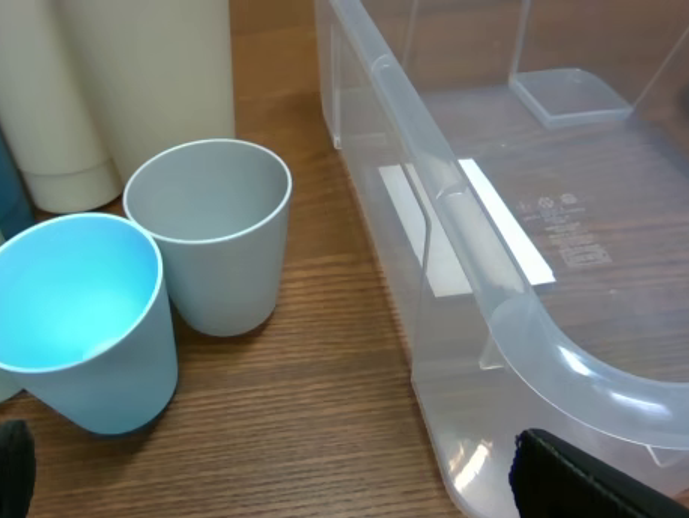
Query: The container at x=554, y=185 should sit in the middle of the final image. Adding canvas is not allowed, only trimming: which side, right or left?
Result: Left.
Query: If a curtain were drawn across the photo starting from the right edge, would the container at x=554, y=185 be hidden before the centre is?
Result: Yes.
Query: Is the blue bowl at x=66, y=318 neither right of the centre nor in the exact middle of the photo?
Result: Yes.
